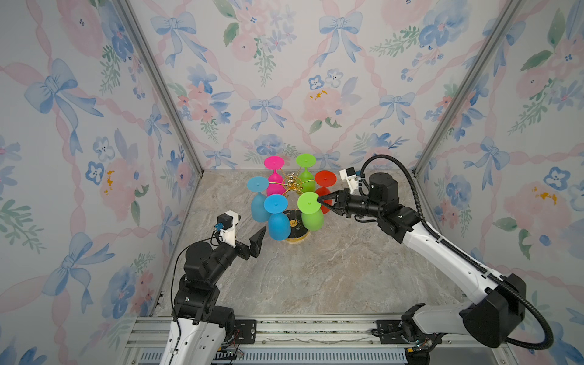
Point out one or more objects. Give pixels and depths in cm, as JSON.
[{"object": "teal blue wine glass", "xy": [258, 184], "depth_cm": 77.2}, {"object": "pink wine glass", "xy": [276, 185], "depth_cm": 77.6}, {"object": "bright blue wine glass", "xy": [279, 224], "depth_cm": 77.4}, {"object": "aluminium base rail", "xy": [328, 338], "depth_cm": 75.1}]
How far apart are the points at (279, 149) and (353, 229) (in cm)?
54.1
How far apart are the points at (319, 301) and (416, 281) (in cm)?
38.1
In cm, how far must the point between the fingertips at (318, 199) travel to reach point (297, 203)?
6.4
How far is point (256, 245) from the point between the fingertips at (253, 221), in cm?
10.1
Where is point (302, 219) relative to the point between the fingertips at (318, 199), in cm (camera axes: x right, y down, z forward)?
-4.4, 7.0, 9.5
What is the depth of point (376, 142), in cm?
113.4
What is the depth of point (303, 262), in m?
0.916
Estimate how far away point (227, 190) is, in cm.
115.2
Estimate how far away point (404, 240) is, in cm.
54.3
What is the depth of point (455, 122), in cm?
98.7
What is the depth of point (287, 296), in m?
0.834
